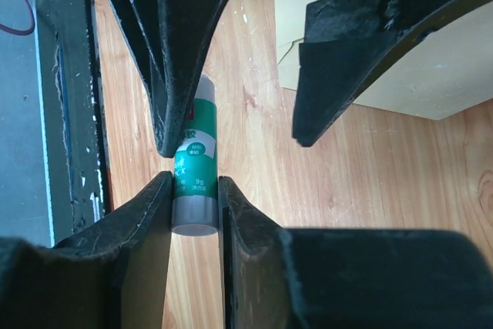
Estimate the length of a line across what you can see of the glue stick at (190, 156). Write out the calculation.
Actual span ~ 1.8 cm
Opposite edges: (176, 156), (216, 156)
Apparent span = 216 - 176 = 40 px
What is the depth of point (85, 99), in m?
0.444
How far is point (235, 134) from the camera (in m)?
0.307
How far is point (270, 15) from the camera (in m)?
0.287
